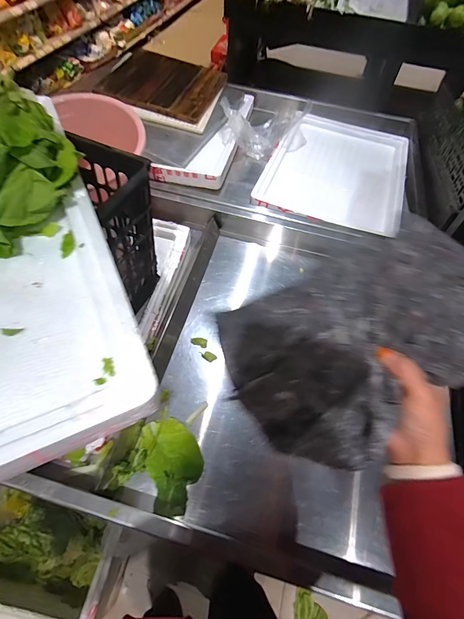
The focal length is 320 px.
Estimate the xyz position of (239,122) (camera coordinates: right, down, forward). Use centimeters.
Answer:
(2.7, -67.5, 115.3)

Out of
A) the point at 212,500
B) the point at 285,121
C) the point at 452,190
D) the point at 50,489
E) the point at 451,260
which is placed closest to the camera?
the point at 451,260

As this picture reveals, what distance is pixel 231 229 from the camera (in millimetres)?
970

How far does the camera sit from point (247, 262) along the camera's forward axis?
0.941 m

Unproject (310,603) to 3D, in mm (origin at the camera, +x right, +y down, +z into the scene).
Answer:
(273, 1021, 1105)

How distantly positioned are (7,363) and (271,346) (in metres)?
0.255

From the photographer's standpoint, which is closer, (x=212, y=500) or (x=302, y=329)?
(x=302, y=329)

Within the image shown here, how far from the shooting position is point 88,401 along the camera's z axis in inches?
10.93

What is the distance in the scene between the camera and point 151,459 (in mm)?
610

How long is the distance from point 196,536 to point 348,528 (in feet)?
2.420

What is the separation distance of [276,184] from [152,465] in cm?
91.3

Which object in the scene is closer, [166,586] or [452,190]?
[452,190]

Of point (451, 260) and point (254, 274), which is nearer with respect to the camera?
point (451, 260)

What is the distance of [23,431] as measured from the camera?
25.6cm

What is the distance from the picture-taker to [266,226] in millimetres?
947

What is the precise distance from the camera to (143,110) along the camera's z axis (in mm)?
1171

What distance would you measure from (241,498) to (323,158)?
46.18 inches

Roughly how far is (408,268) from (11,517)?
1390 mm

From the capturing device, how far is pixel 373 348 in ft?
1.024

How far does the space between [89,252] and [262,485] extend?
556 millimetres

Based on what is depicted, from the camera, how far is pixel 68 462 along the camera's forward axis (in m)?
0.600

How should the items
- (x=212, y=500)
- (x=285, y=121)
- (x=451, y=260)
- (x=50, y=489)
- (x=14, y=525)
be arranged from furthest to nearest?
(x=285, y=121), (x=14, y=525), (x=212, y=500), (x=50, y=489), (x=451, y=260)

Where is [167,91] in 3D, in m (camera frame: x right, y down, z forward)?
(-0.253, -0.851, 1.241)
